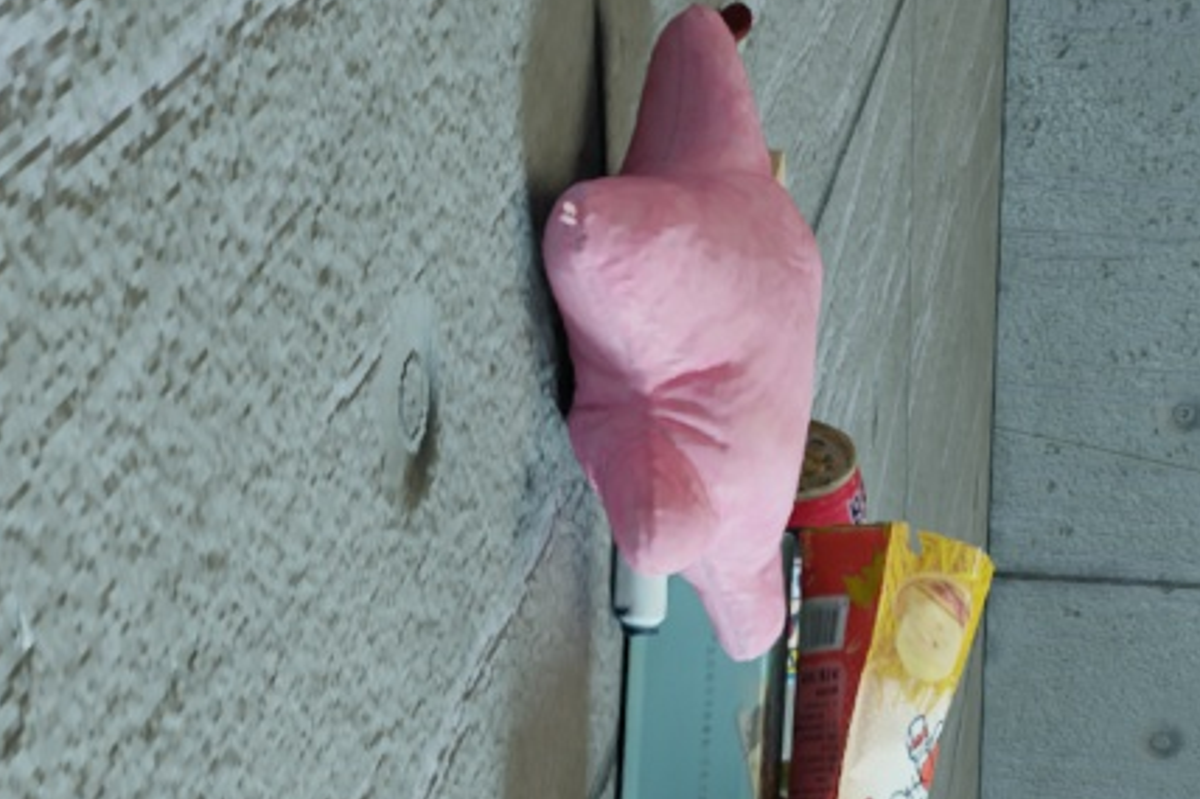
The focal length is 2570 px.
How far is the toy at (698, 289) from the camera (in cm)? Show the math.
Endpoints: (669, 19), (760, 657)
Real size ≈ 19.8 cm
Size in pixels = √((760 − 669)² + (657 − 19)²) = 644 px
Depth = focal length × real size ÷ size in pixels = 2570 × 19.8 ÷ 644 = 79.0 cm
